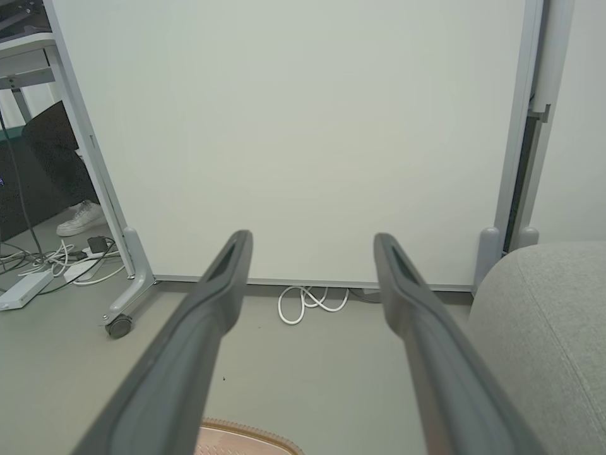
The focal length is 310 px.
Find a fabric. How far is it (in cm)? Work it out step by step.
Position in the image: (47, 133)
Endpoints: (40, 114), (74, 204)
Span in the image = sqrt((74 - 40)^2 + (204 - 114)^2) = 96 px
Actual span ≈ 43.0 cm
Distance = focal length * actual span / span in the image = 310 * 43.0 / 96 = 138.9 cm
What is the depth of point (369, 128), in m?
0.646
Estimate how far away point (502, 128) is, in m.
0.598
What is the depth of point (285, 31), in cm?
59.1
